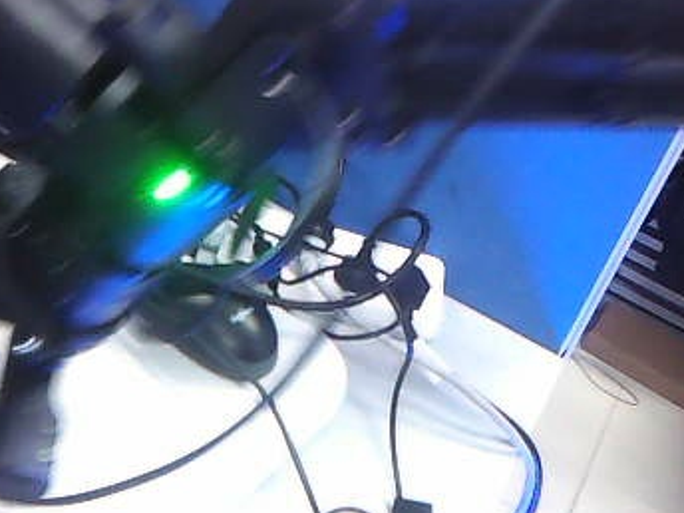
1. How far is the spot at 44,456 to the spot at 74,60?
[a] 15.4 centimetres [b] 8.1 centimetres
[a] 15.4 centimetres
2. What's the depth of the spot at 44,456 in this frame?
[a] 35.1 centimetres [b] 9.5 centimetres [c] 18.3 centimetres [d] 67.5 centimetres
[a] 35.1 centimetres
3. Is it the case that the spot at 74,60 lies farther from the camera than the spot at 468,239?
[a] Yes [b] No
[b] No
